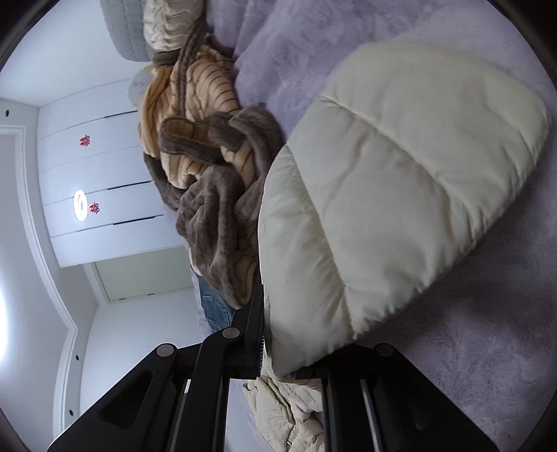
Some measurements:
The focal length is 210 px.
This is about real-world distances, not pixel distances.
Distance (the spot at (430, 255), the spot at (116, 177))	2.32 meters
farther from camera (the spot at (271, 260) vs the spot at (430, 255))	The spot at (271, 260)
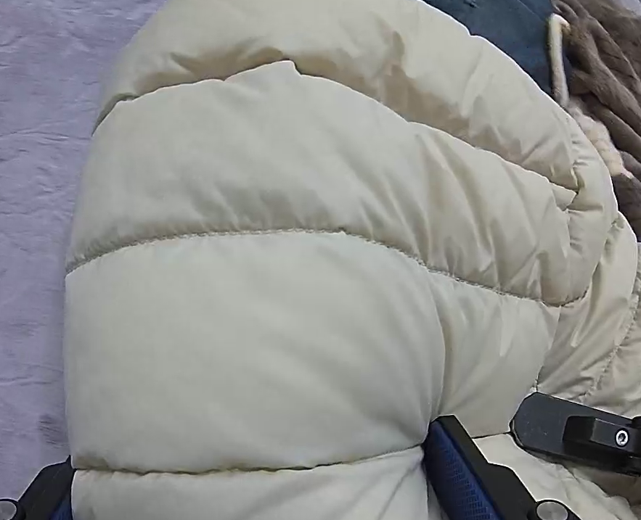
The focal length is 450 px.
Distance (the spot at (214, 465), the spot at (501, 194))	0.10 meters
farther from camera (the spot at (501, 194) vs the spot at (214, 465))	The spot at (501, 194)
